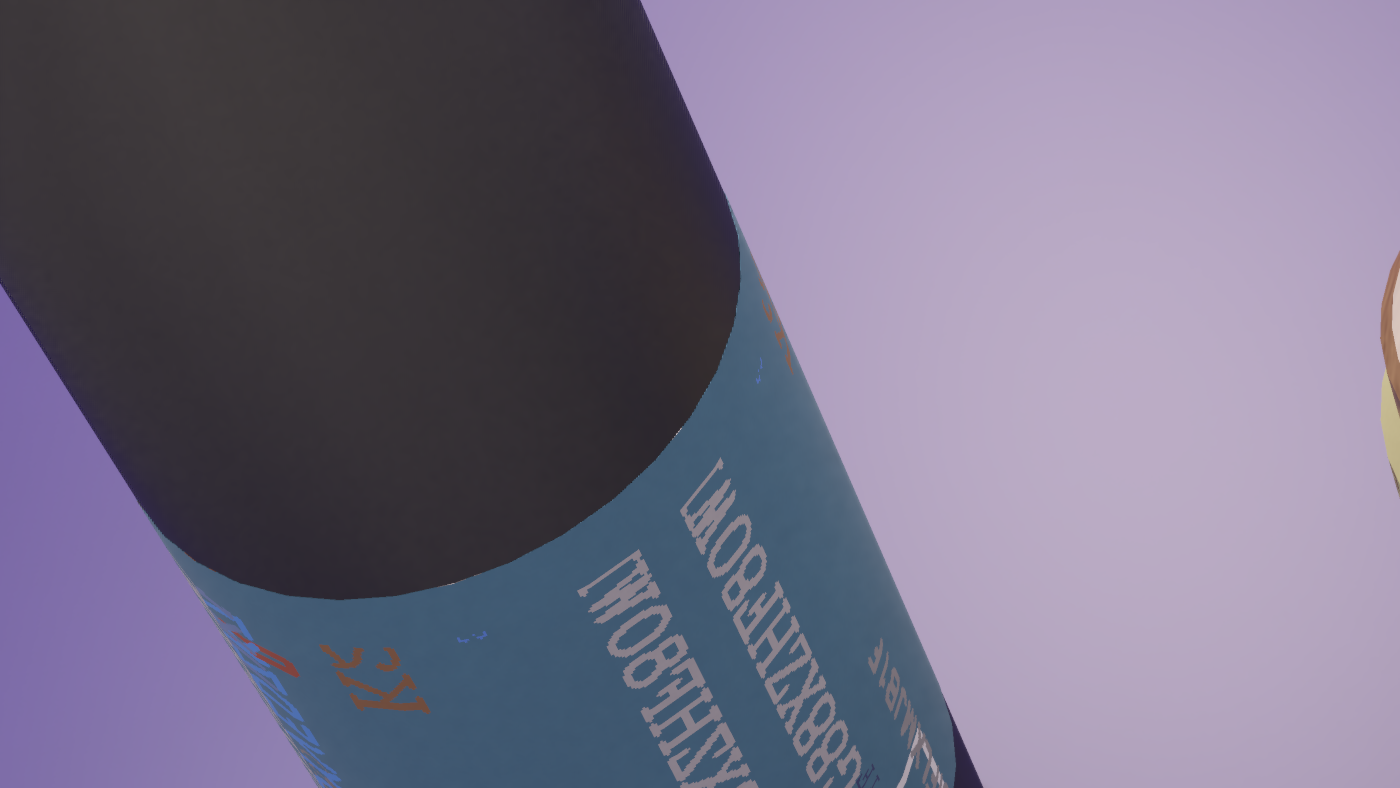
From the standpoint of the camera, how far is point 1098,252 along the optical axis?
0.786 meters

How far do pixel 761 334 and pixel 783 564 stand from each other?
0.033 meters

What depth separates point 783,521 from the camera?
606 mm

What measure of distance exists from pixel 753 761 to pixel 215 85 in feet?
0.495

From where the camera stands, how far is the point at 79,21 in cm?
51.1

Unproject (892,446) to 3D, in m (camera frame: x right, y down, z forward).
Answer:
(0.033, 0.009, 0.772)

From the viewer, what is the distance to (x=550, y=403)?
0.559 m

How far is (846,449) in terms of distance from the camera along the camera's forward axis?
77.4 centimetres

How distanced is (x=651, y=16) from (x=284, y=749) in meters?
0.169

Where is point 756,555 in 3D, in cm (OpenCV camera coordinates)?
(0.8, 2.1, 60.2)

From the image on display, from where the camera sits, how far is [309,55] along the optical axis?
513mm

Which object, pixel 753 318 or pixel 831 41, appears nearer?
pixel 753 318

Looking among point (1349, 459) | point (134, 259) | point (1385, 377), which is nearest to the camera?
point (134, 259)

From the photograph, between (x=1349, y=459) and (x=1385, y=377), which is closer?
(x=1385, y=377)

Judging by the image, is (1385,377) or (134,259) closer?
(134,259)

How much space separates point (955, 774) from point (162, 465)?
0.523 feet

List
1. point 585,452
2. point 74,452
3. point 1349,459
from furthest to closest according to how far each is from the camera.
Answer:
point 74,452
point 1349,459
point 585,452

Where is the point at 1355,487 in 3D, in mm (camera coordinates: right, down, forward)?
(107, 15, 738)

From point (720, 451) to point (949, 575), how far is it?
16.9 centimetres

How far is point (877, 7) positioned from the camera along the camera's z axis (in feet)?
2.752

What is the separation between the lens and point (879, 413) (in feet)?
2.550

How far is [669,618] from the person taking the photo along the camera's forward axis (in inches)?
23.36

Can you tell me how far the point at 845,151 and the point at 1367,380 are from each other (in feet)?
0.379
